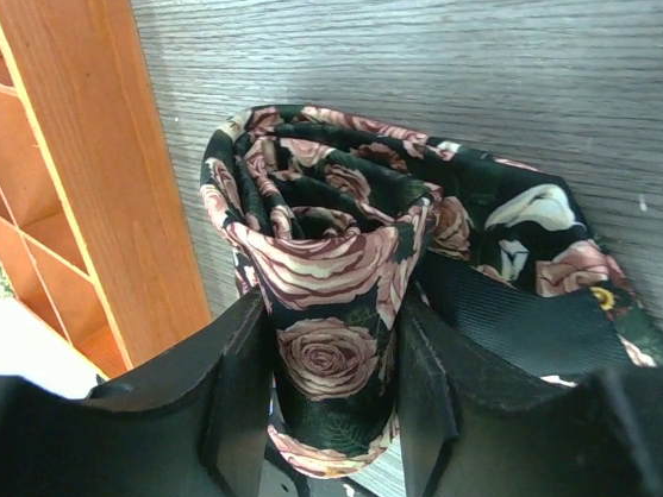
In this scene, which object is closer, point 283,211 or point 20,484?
point 20,484

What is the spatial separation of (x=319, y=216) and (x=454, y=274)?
39 mm

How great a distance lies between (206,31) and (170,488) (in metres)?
0.156

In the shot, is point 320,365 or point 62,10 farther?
point 62,10

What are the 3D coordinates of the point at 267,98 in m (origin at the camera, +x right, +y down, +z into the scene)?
(-0.021, -0.050, 0.171)

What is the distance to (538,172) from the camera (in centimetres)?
11.6

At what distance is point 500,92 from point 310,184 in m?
0.050

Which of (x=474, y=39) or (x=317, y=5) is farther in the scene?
(x=317, y=5)

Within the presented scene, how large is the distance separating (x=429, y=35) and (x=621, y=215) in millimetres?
61

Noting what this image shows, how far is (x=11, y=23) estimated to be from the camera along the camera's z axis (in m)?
0.170

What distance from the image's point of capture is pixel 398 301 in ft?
0.369

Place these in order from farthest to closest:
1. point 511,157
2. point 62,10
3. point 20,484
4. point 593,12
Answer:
point 62,10 > point 511,157 > point 593,12 > point 20,484

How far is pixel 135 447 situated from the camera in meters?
0.052

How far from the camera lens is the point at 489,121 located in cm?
12.3

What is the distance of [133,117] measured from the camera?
8.37 inches

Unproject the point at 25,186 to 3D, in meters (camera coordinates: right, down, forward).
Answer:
(-0.159, -0.033, 0.268)

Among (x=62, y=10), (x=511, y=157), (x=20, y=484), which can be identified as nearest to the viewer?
(x=20, y=484)

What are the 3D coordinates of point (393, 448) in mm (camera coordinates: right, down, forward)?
(26, 85, 219)

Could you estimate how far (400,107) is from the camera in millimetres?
138

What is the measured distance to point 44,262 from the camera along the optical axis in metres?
0.287

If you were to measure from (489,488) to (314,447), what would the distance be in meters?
0.072

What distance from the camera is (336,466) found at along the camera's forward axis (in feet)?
0.416

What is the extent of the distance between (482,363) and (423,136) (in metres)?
0.065
